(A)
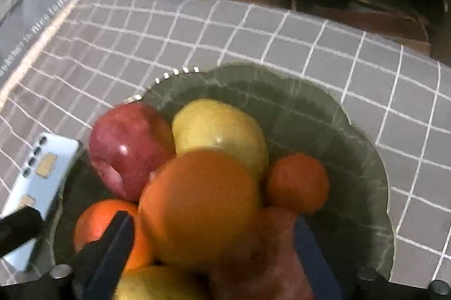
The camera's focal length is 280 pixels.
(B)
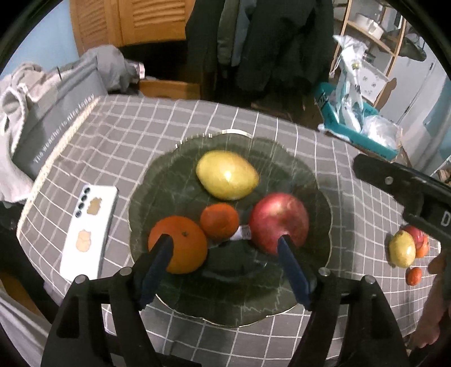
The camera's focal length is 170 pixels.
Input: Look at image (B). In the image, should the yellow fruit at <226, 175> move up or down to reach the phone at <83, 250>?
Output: down
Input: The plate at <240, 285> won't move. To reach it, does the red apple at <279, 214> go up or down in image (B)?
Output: down
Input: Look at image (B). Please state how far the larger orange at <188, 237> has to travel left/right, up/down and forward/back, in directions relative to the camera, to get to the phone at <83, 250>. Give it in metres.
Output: left: 0.161 m, down: 0.036 m, forward: 0.003 m
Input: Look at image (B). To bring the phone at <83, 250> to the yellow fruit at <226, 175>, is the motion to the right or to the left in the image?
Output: right
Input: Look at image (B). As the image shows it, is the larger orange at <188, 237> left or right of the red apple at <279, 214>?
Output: left
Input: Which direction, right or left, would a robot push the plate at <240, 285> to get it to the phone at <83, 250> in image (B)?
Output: left
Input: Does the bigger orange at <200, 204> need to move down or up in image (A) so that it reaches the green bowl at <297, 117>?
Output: up
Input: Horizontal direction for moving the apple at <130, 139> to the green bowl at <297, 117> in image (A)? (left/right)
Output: right
